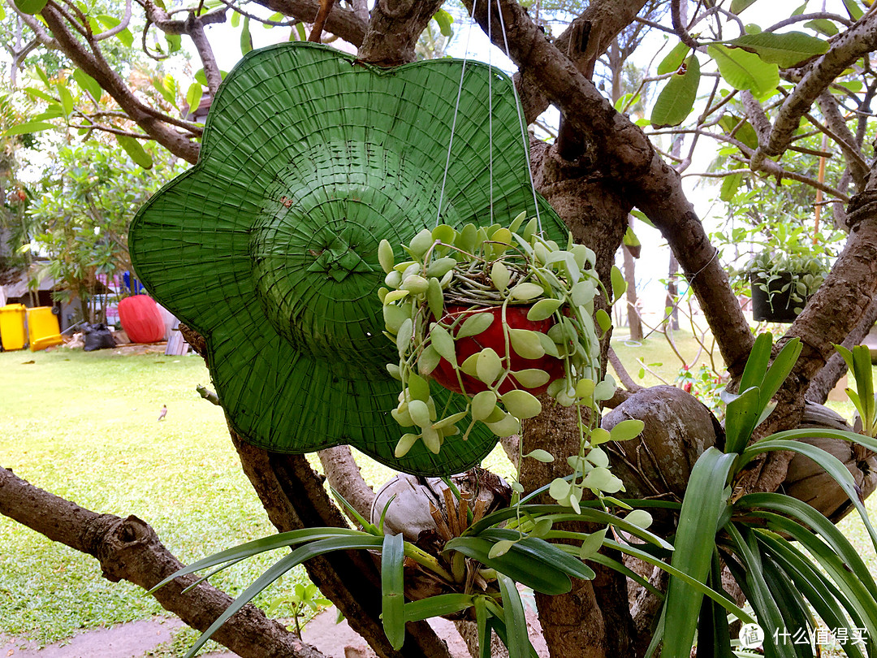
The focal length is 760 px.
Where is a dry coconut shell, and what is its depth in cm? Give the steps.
Location: (661, 441)
Opposite edges: (632, 497), (687, 393)
Apparent size = √((687 - 632)² + (497 - 393)²) = 118 px
Physical size ≈ 16.5 cm
Distance from the camera = focal length · physical size / apparent size = 760 · 16.5 / 118 = 106.3 cm
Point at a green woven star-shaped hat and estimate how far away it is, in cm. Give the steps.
Location: (326, 232)
Opposite edges: (241, 432), (399, 67)
Apparent size = √((399 - 241)² + (432 - 67)²) = 398 px
Physical size ≈ 47.5 cm
Distance from the camera = focal length · physical size / apparent size = 760 · 47.5 / 398 = 90.7 cm
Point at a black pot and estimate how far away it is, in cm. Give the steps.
Location: (774, 298)
Opposite edges: (753, 273), (793, 321)
Apparent size = √((793 - 753)² + (321 - 273)²) = 62 px
Physical size ≈ 16.8 cm
Distance from the camera = focal length · physical size / apparent size = 760 · 16.8 / 62 = 205.9 cm
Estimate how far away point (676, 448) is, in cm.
106.4
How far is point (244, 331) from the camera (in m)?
0.945
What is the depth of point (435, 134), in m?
0.918
